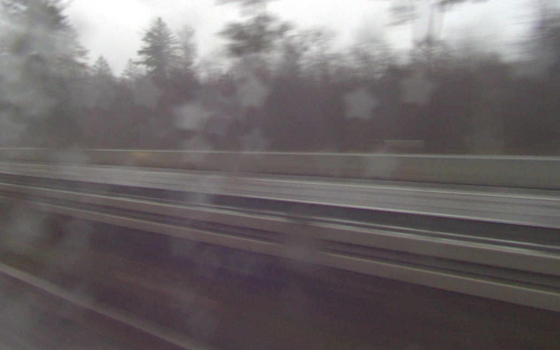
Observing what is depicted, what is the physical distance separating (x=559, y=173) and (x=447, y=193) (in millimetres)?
616

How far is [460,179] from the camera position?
3.19 metres

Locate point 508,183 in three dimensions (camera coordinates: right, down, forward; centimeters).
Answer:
(139, 4, 306)

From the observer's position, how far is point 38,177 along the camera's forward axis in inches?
300

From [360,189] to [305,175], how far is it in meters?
0.47

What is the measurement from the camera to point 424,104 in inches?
1134

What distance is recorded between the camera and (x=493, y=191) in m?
3.13

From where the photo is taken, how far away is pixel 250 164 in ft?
13.5

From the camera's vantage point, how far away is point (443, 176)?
3.20 m

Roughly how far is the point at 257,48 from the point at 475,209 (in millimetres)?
32778

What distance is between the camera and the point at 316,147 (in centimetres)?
380

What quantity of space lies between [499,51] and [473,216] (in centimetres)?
2453

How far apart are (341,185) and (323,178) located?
0.49ft

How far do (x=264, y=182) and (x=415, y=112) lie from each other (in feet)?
89.0

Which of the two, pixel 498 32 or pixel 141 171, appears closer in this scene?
pixel 141 171

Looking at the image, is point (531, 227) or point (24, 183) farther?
point (24, 183)

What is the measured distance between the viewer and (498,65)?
30312 millimetres

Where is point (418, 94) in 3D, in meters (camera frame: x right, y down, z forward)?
(9.05, -5.25, 31.53)

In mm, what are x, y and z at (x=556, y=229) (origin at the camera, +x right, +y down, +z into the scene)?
(1680, 313, 3118)

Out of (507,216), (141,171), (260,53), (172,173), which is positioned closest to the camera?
(507,216)

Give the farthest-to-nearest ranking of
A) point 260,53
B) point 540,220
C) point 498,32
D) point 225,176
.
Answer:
point 260,53 > point 498,32 > point 225,176 > point 540,220

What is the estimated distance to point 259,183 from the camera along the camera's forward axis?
13.2 feet

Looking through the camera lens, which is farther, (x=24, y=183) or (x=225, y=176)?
(x=24, y=183)
